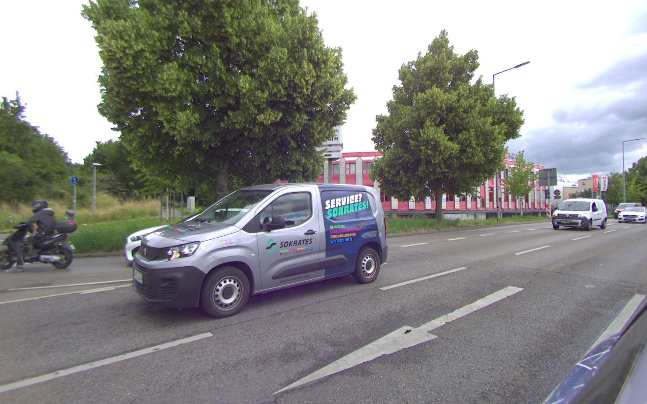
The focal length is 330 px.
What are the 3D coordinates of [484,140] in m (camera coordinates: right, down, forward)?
(9.23, -3.11, 18.70)

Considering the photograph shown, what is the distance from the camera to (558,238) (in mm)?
13074

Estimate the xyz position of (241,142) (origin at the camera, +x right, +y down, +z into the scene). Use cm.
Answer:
(-299, -206, 1284)

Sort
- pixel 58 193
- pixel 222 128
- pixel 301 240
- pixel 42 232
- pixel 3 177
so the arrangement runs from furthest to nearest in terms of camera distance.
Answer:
pixel 58 193
pixel 3 177
pixel 222 128
pixel 42 232
pixel 301 240

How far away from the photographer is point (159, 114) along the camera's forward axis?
35.0 ft

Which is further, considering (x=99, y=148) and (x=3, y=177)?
(x=99, y=148)

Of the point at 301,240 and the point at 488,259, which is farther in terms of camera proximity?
the point at 488,259

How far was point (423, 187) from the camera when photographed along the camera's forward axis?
68.8 ft

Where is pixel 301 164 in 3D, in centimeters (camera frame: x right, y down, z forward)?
(-74, -133, 1391)

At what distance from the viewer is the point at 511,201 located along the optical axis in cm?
4918

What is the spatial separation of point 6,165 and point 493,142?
2909 cm

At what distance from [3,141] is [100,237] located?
74.8 feet

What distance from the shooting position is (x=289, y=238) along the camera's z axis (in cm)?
494

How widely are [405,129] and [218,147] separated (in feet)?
45.9

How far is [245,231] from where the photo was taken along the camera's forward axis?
15.0ft

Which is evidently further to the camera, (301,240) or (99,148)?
(99,148)

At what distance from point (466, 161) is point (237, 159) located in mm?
13056

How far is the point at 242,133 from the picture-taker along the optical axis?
491 inches

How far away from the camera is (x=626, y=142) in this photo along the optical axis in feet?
164

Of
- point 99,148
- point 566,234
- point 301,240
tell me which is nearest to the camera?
point 301,240

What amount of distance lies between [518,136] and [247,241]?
21.8 m

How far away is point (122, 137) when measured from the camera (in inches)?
512

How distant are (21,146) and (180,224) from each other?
3214cm
